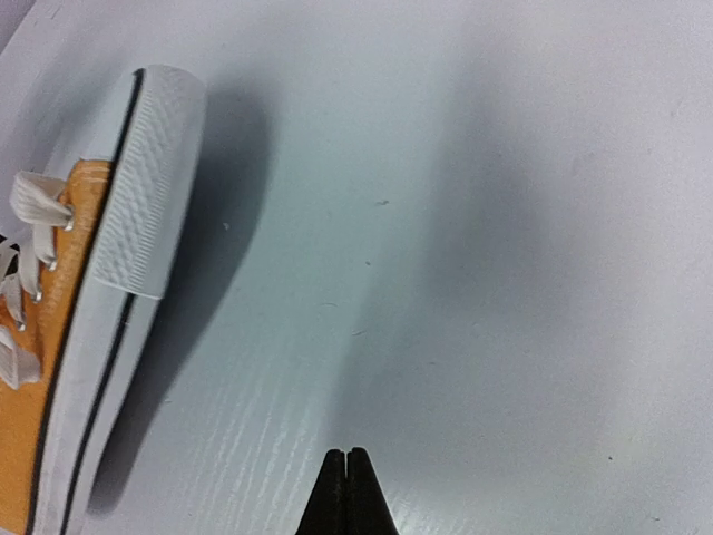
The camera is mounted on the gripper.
Range to pixel (91, 66)? Roughly is fine.
About 230 millimetres

How far does the camera sit from pixel (612, 171)? Roughly is fine.
About 128 millimetres

Find out if pixel (292, 99) is farther than 200 millimetres from the camera
Answer yes or no.
No

Depth reading at pixel (373, 126)? Roughly is fine.
About 156 millimetres

I need the actual distance from pixel (292, 412) to pixel (440, 420), not the on-screen one. Roughly is fine.
About 57 millimetres

Tell me the distance from the viewpoint to pixel (440, 420). Roughly is fine.
About 129 millimetres

How far does the camera sit from pixel (292, 412)? Roughly is fine.
About 143 millimetres

Compute the depth of pixel (615, 25) in camera coordinates. Roughly is fine.
About 136 millimetres

